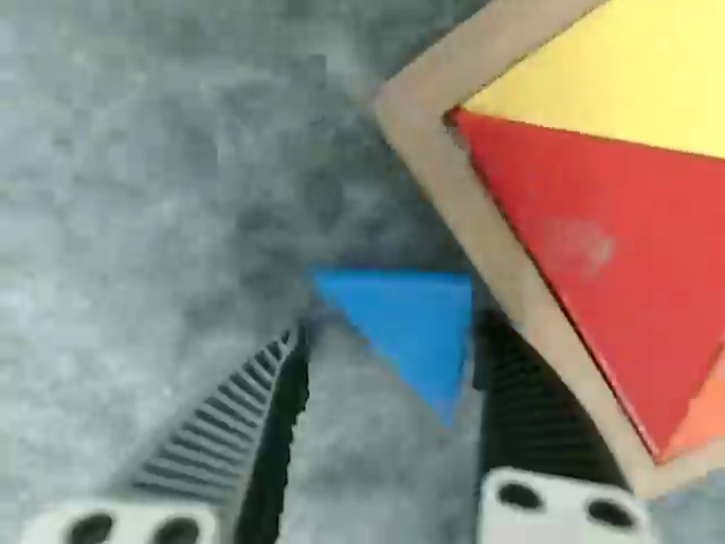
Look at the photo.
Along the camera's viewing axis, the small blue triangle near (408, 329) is 11.2 cm out.
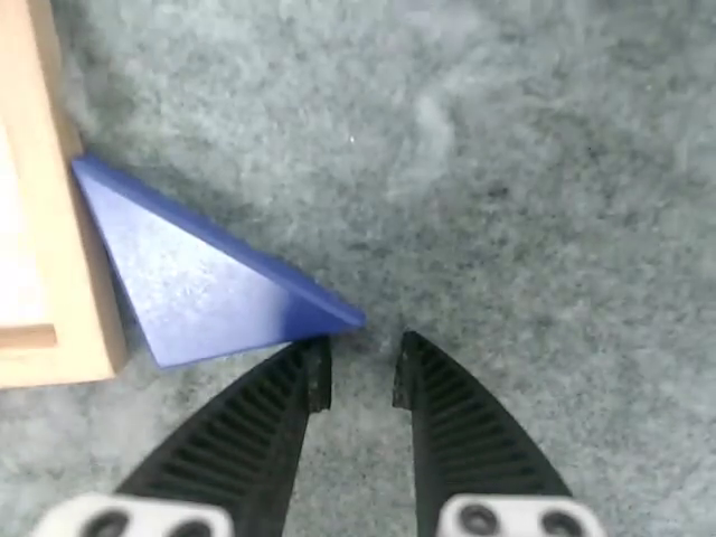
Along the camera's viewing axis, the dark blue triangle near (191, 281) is 10.7 cm out.
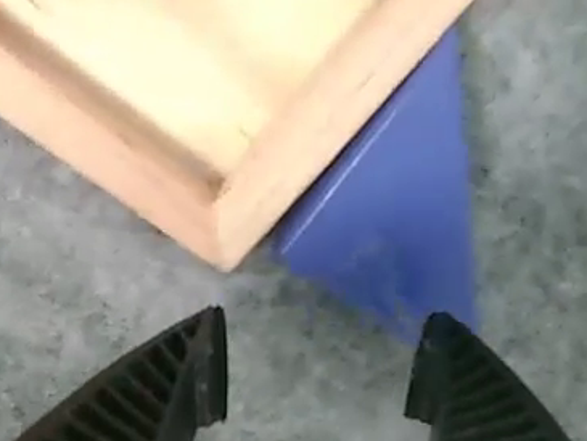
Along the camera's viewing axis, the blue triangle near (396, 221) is 12.6 cm out.
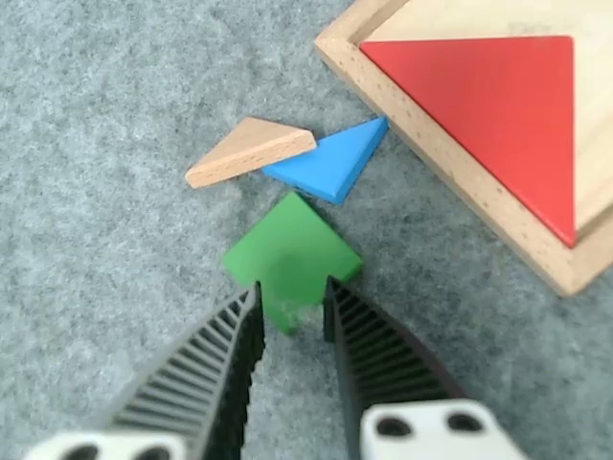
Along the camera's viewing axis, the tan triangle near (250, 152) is 13.7 cm out.
